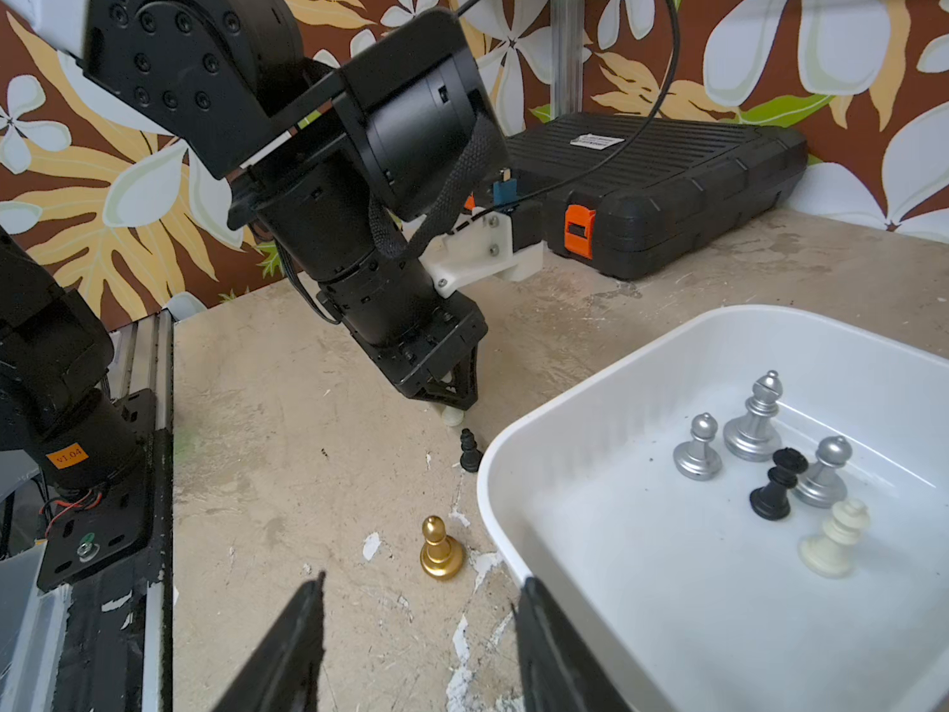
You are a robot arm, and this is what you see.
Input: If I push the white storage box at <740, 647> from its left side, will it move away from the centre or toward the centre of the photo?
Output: away from the centre
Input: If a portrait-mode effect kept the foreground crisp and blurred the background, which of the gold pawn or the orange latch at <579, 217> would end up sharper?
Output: the gold pawn
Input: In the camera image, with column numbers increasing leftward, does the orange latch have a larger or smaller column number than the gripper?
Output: smaller
